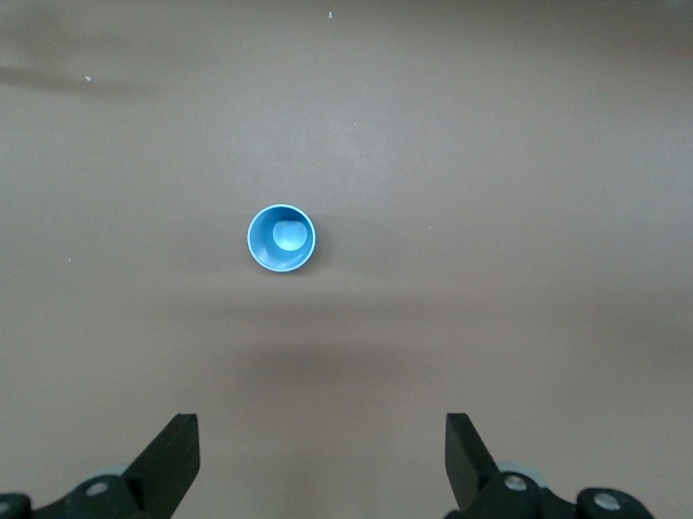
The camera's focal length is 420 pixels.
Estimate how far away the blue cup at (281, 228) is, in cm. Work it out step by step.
Actual size ≈ 9.0 cm
Opposite edges: (281, 204), (281, 271)
Size in pixels = 271 - 204 = 67 px
Distance from the camera = focal length × actual size / size in pixels = 420 × 9.0 / 67 = 56.4 cm
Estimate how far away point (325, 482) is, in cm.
66.3
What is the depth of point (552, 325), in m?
0.638
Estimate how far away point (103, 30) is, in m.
0.543
